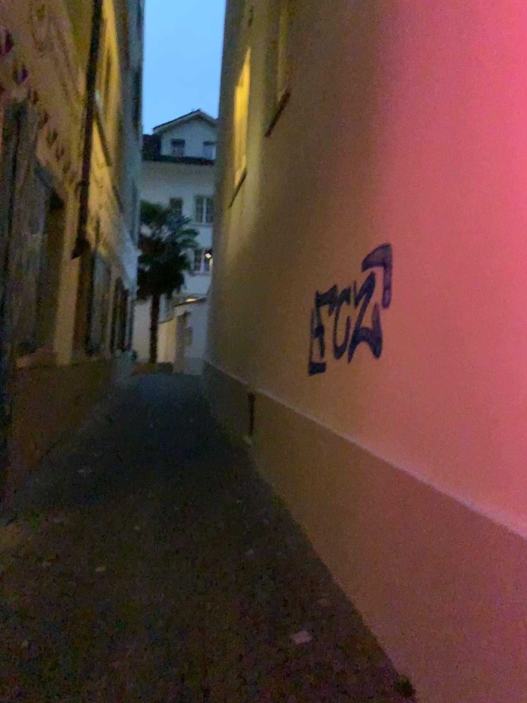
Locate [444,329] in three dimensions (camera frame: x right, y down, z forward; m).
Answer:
(0.68, -0.05, 2.16)

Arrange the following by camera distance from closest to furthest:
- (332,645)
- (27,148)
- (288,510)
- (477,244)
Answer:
(477,244) < (332,645) < (27,148) < (288,510)

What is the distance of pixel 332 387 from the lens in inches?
138

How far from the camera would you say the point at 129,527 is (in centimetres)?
395

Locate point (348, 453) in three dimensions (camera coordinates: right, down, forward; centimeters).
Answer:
(45, 57, 303)

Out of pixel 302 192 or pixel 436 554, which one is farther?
pixel 302 192

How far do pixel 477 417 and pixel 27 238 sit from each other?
10.6 feet

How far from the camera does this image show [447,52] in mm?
2213

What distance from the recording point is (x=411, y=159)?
2529mm

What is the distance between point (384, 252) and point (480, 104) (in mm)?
923

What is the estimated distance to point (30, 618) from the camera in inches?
104

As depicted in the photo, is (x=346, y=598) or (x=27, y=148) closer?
(x=346, y=598)

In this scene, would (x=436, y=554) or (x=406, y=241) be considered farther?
(x=406, y=241)

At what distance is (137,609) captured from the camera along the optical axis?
282 cm

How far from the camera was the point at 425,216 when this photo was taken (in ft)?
7.75

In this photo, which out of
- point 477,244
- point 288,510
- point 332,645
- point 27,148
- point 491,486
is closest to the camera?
point 491,486

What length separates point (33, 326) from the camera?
14.9ft

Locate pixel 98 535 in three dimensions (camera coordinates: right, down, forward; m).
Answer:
(-1.06, 1.24, 3.78)

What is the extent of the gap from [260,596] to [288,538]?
2.71ft

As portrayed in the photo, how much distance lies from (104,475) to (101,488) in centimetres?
29

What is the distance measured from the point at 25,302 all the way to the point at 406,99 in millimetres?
2869

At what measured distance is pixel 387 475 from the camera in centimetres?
254

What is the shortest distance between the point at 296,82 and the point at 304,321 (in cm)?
212
